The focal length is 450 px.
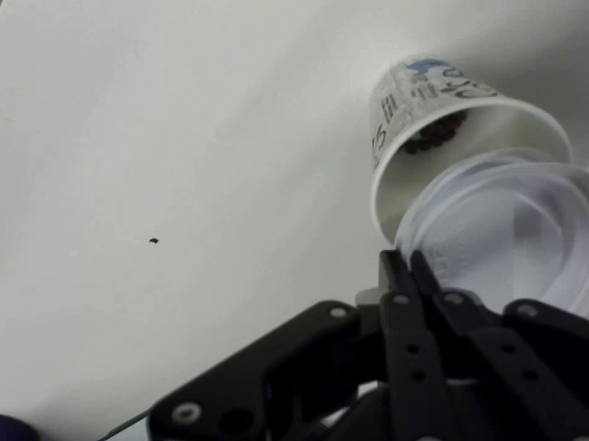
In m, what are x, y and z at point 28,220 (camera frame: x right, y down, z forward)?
(-0.195, 0.000, 0.346)

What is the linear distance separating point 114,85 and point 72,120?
39 millimetres

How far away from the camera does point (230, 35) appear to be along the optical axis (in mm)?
264

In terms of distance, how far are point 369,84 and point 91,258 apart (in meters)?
0.252

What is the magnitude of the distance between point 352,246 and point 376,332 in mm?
244

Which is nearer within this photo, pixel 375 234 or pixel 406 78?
pixel 406 78

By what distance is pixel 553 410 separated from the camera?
0.074 metres

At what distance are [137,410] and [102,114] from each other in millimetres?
337

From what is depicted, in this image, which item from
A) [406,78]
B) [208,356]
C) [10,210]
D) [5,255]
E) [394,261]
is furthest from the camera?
[208,356]

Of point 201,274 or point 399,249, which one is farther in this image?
point 201,274

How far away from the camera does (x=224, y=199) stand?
33.4cm

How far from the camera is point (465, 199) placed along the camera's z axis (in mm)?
166

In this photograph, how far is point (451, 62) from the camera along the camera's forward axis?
272 millimetres

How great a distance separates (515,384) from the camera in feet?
0.274

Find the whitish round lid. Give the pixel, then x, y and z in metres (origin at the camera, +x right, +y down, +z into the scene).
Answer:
[492,239], at (0.079, 0.007, 0.175)

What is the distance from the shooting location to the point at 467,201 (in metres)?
0.167

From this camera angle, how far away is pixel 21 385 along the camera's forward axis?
0.468 meters

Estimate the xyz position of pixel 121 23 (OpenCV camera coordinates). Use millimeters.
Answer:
(-97, -111, 261)
